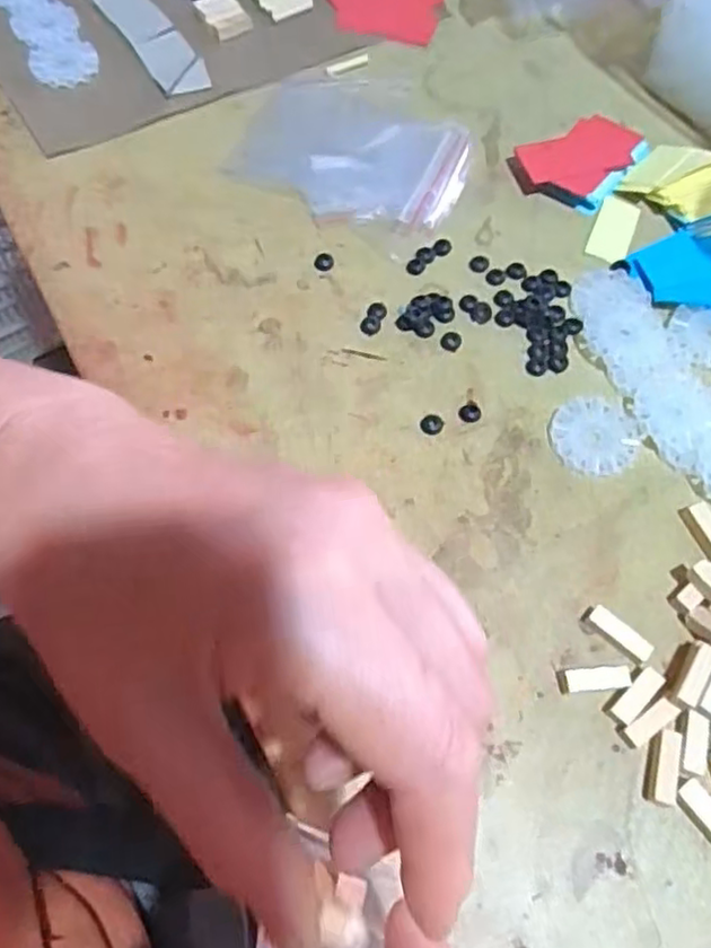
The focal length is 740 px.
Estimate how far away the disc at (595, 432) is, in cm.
34.1
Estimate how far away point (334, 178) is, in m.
0.419
